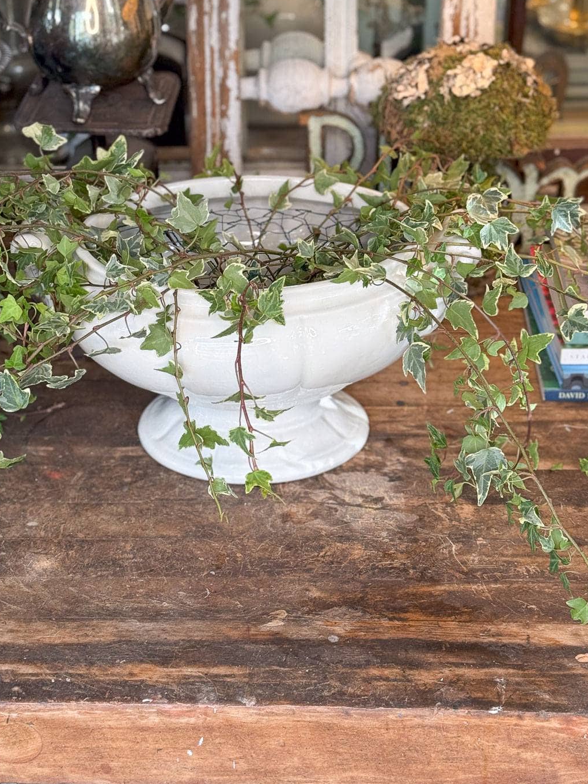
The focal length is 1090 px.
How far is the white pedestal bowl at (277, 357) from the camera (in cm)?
85.7
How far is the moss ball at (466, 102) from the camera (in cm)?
116.8
